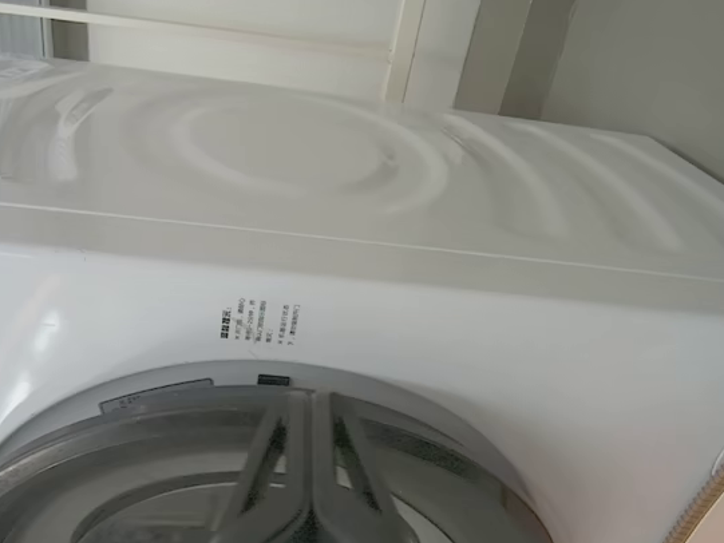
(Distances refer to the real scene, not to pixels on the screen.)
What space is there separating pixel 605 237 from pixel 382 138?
0.231m

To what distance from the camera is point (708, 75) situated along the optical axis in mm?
757

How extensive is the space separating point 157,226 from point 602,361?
0.301 metres

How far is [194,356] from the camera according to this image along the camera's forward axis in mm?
410

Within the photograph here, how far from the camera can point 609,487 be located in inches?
19.69

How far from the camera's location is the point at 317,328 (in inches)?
16.04

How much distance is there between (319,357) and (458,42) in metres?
0.989

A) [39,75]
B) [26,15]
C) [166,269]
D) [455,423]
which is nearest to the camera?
[166,269]

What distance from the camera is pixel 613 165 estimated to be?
677mm

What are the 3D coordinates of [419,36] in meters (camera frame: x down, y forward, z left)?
(-0.429, 1.241, -0.101)

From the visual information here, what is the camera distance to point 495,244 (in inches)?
18.47

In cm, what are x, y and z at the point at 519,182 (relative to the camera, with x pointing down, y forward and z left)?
(-7.6, 59.0, -13.4)

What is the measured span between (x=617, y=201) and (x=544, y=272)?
0.180 metres

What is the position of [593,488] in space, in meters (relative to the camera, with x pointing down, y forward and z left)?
(0.162, 0.500, -0.170)

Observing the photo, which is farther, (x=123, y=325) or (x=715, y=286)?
(x=715, y=286)

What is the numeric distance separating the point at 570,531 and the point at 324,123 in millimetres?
422

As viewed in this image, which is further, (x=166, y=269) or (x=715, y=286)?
(x=715, y=286)

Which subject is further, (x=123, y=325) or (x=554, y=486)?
(x=554, y=486)

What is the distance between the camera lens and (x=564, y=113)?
1.056 metres

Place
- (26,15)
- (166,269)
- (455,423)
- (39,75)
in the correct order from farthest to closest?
1. (26,15)
2. (39,75)
3. (455,423)
4. (166,269)

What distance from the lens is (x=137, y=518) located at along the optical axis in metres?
0.472

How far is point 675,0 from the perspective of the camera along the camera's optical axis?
825 mm

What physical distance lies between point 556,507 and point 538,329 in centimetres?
16.6
